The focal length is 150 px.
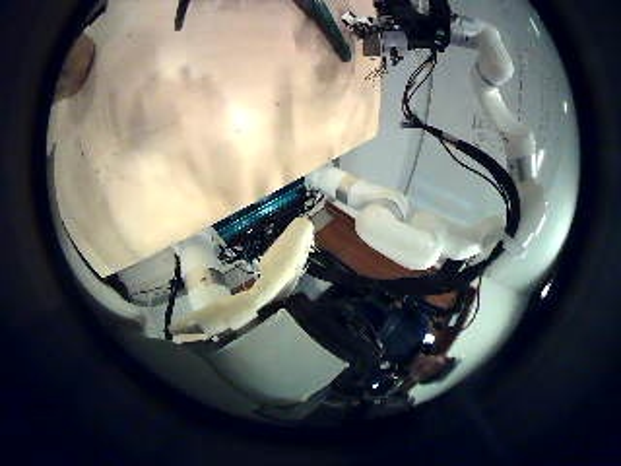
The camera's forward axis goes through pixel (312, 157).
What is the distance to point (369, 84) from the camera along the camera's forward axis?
0.515 m

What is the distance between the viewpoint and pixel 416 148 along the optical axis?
0.949 m

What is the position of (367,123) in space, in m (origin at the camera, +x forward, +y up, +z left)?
(0.593, 0.145, -0.233)

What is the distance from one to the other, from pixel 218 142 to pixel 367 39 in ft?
1.184

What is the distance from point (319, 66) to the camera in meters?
0.339

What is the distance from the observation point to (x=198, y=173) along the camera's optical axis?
234mm

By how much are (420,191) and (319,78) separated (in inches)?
47.37

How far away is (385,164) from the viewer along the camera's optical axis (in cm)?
120.8

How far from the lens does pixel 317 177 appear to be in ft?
1.627

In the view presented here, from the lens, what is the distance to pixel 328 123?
43.2cm

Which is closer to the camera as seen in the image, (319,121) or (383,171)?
(319,121)

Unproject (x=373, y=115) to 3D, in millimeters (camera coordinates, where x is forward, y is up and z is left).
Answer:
(607, 185, -268)

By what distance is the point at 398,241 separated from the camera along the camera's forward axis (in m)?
0.247

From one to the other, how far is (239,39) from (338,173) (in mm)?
436

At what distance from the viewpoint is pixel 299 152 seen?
0.392 m

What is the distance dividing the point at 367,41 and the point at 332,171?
0.377 m

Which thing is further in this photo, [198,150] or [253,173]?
[253,173]

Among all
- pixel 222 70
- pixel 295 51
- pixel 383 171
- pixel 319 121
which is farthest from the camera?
pixel 383 171

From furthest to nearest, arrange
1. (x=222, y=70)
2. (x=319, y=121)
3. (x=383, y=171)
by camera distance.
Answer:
(x=383, y=171) → (x=319, y=121) → (x=222, y=70)

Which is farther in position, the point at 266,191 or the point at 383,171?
the point at 383,171

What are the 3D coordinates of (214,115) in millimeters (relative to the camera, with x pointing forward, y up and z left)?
(225, 75, 175)

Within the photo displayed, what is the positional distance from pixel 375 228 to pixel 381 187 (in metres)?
0.133

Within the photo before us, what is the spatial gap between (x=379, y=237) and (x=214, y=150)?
14.94 inches
